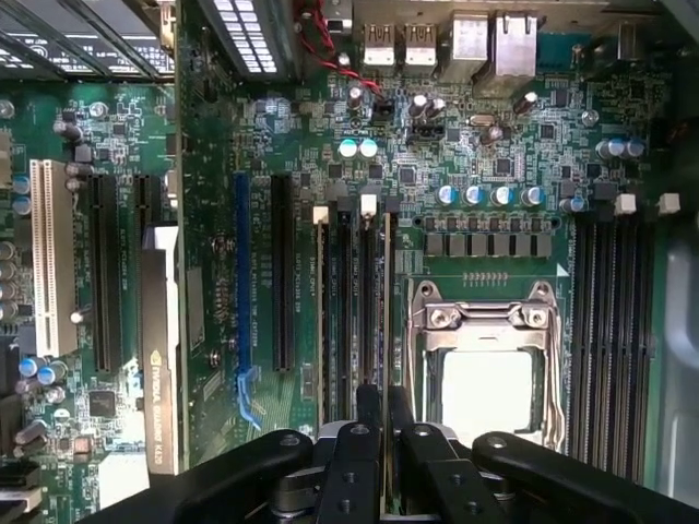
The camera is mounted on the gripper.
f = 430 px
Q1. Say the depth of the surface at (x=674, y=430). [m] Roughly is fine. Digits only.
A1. 0.21

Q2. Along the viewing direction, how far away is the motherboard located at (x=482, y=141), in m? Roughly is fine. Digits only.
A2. 0.20

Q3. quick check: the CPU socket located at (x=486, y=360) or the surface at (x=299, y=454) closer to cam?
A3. surface at (x=299, y=454)

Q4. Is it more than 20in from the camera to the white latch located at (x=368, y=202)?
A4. No

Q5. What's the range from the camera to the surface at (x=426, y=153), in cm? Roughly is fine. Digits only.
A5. 20

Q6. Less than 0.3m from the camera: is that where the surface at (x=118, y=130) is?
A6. Yes

